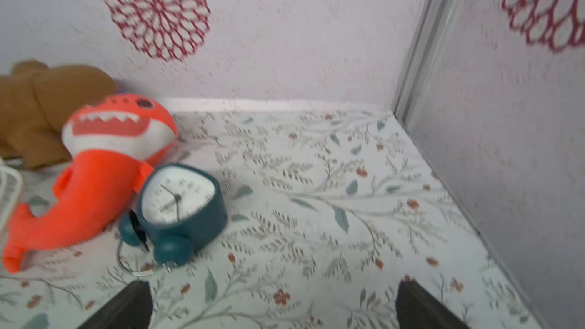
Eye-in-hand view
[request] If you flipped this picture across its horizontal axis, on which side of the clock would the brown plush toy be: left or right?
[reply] left
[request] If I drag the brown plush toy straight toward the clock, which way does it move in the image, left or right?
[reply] right
